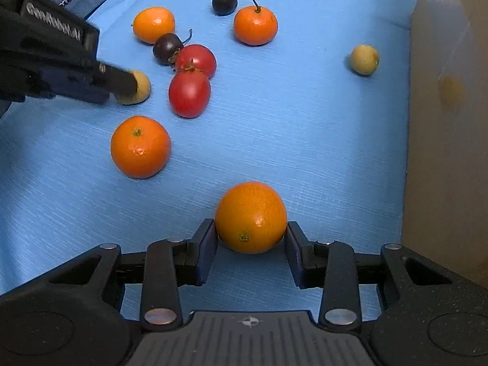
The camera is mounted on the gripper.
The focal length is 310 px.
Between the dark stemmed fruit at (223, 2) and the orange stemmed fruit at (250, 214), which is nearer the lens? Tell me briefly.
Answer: Closer: the orange stemmed fruit
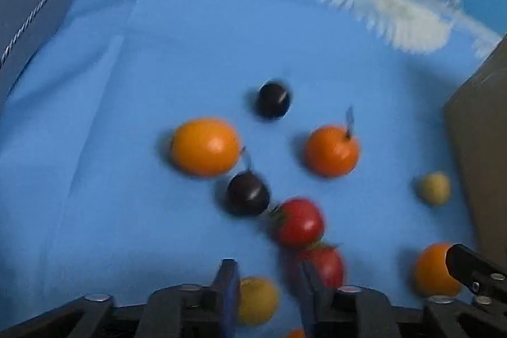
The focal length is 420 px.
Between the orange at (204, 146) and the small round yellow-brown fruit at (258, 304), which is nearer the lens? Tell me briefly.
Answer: Closer: the small round yellow-brown fruit
